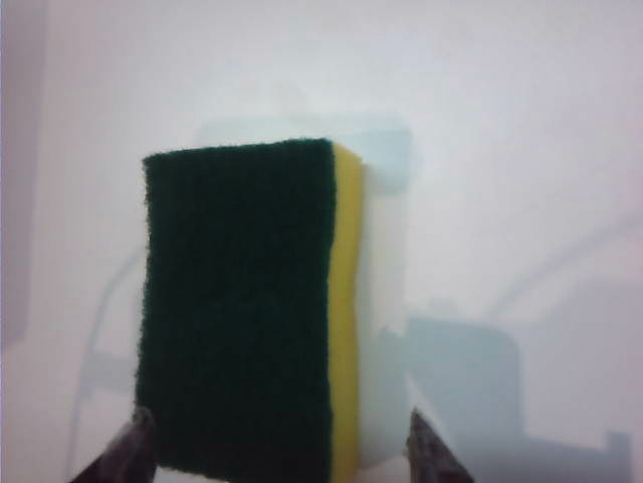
Query: Would you say the sponge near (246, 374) is less than 3 centimeters from the gripper's fingertips?
A: No
B: Yes
Result: A
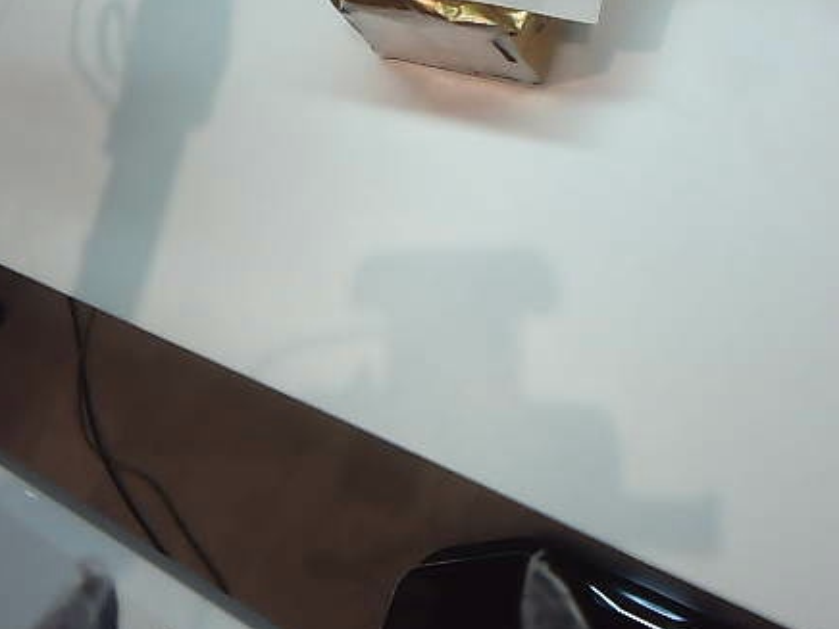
Query: Would you say the tissue box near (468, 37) is less than 20 centimeters from the gripper's fingertips?
A: No
B: Yes
Result: A
